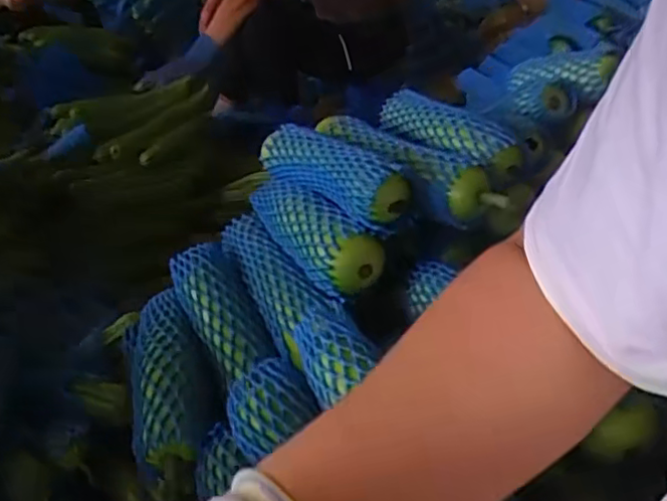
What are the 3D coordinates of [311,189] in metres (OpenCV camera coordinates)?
(-0.022, -0.064, 0.678)

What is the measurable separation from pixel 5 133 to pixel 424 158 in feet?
5.072

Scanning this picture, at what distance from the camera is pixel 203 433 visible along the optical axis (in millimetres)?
568

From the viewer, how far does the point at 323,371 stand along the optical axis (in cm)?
50.4

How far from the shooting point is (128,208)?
1.286 metres

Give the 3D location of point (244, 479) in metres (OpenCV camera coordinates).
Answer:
(-0.034, 0.087, 0.245)

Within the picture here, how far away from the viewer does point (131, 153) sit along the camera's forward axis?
1.325 meters

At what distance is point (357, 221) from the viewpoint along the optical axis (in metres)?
0.606

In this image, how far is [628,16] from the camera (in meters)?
1.201

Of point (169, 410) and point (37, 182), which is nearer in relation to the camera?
point (169, 410)

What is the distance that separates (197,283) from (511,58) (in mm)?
837

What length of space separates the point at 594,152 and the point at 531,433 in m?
0.125

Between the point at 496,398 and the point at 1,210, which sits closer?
the point at 496,398

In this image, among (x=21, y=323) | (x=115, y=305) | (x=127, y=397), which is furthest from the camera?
(x=115, y=305)

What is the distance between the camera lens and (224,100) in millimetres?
2014

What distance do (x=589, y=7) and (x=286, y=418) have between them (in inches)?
41.78

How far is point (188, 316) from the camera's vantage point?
669 mm

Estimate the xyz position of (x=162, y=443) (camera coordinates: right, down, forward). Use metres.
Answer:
(-0.147, 0.166, 0.561)

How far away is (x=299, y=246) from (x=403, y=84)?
5.974 feet

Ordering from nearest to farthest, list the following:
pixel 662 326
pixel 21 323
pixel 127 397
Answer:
1. pixel 662 326
2. pixel 127 397
3. pixel 21 323

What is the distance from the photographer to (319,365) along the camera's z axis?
510 mm

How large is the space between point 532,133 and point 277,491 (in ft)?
1.857

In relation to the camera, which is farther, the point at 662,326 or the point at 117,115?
the point at 117,115
